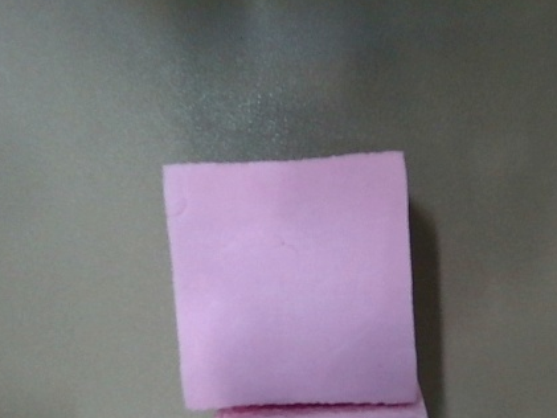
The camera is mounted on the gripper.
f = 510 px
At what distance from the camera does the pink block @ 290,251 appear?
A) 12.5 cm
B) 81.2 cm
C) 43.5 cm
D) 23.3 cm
A)

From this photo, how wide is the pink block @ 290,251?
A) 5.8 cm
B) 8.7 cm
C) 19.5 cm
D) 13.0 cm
A)

